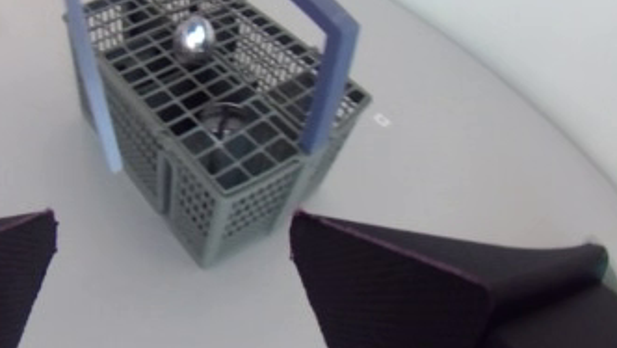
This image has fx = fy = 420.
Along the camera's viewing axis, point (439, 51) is 61.5 cm out.
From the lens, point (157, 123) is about 24.6 cm away.
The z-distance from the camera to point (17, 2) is 44.3 cm.
